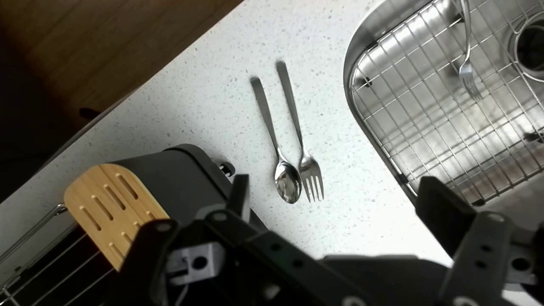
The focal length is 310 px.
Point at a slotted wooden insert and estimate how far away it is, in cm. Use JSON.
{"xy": [110, 202], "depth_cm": 22.7}
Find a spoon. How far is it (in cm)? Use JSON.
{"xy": [287, 181], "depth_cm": 40.5}
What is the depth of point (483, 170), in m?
0.59
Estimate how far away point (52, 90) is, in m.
1.48
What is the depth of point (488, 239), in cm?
9.6
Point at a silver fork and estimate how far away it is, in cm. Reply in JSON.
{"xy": [308, 167], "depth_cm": 39.8}
